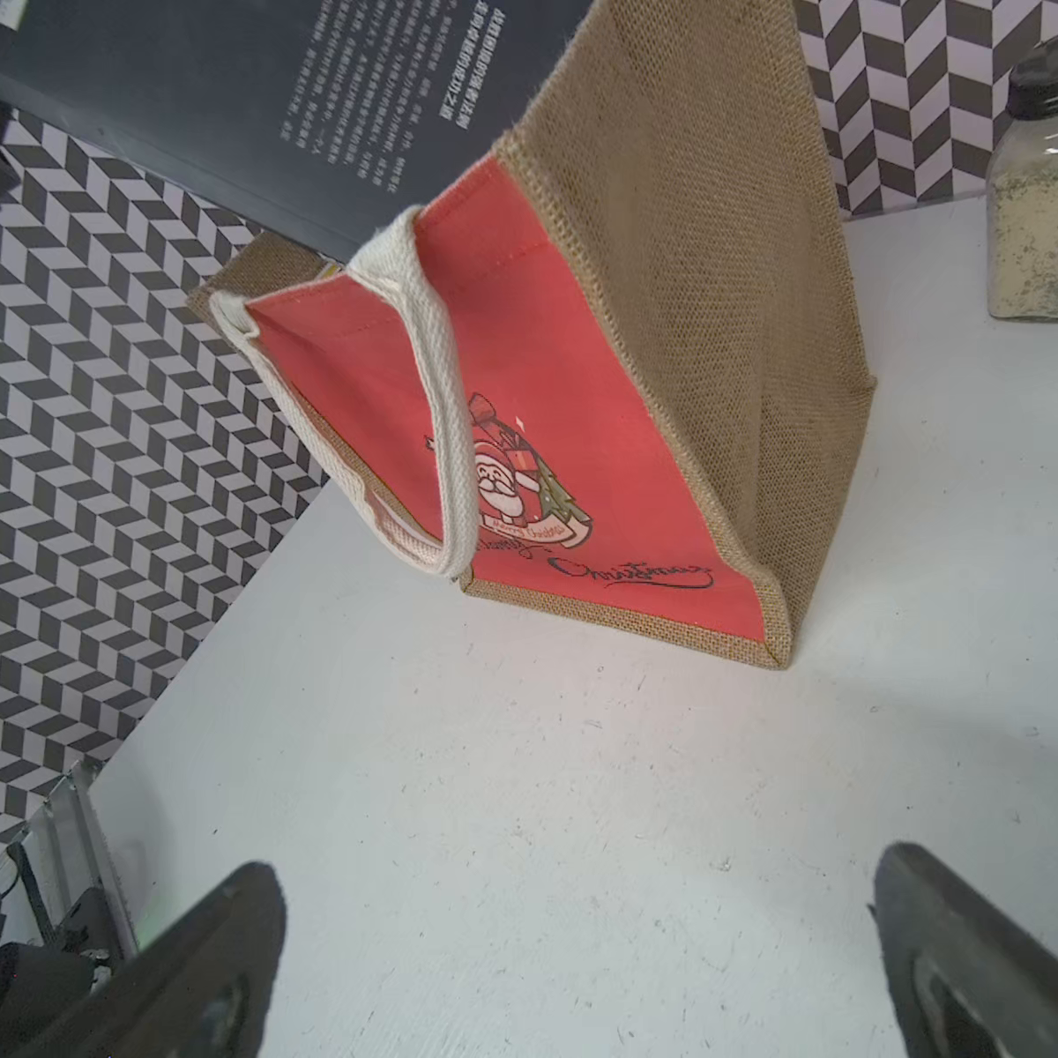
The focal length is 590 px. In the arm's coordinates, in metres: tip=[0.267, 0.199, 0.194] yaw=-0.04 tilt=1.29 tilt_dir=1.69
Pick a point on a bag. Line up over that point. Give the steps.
Bag: at (570, 380)
Where the gripper would land: (767, 1046)
Error right in the image ≈ 0.011 m (measured parallel to the ground, though from here the point appears left of the landing spot)
Error up in the image ≈ 0.151 m
Image right, in the arm's axes = (cos(yaw), sin(yaw)) = (cos(-0.04), sin(-0.04)) = (0.999, -0.040)
Image up, in the arm's axes = (-sin(yaw), cos(yaw)) = (0.040, 0.999)
Move = error right × image right + error up × image up = 0.011 × (0.999, -0.040) + 0.151 × (0.040, 0.999) = (0.017, 0.150) m
New position = tip + move = (0.267, 0.199) + (0.017, 0.150) = (0.284, 0.349) m
Length of the move = √(0.017² + 0.150²) = 0.151 m
Lined up before the move (within 0.02 m)? 0.151 ≥ 0.02, so no
